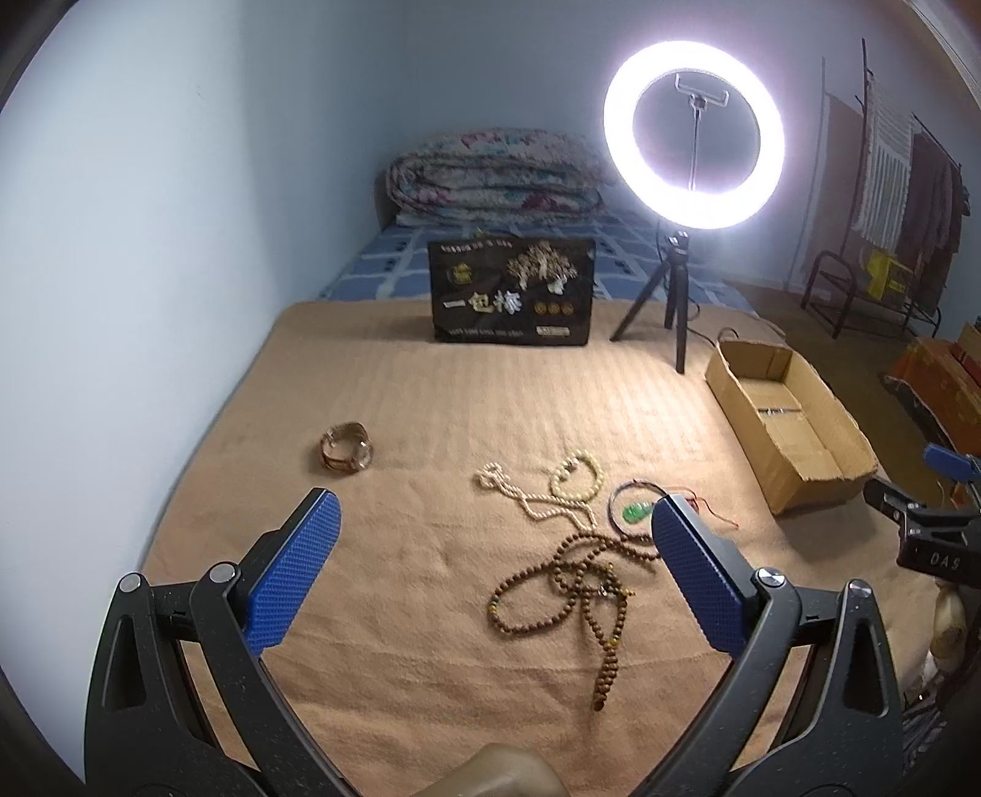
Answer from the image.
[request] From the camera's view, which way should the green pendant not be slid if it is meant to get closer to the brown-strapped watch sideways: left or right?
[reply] right
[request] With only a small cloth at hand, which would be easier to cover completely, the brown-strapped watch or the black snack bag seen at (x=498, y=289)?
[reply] the brown-strapped watch
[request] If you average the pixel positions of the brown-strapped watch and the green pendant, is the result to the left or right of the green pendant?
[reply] left
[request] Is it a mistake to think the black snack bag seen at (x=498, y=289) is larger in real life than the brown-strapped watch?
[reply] no
